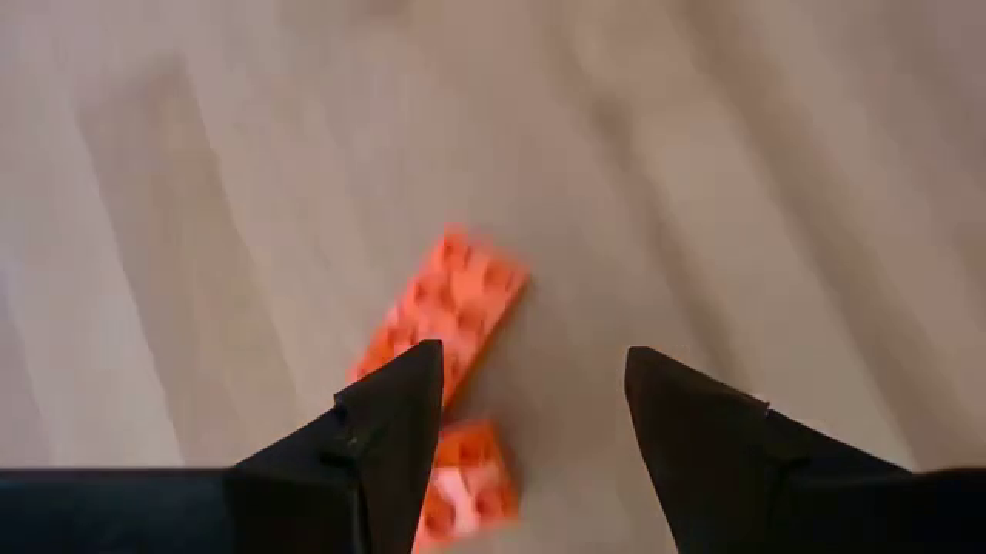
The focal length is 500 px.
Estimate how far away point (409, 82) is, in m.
0.199
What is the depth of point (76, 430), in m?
0.188
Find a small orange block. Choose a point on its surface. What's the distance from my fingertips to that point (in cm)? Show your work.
Where the fingertips would meet: at (543, 369), depth ≈ 11.0 cm
Small orange block: at (456, 300), depth ≈ 16.5 cm
Ahead = object depth − fingertip depth = 16.5 − 11.0 = 5.5 cm
Right of the fingertips ≈ -2.3 cm
Down from the fingertips ≈ -1.3 cm
Straight-line distance = √(ahead² + right² + down²) = √(5.5² + (-2.3)² + (-1.3)²) = 6.1 cm
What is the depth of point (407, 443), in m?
0.076
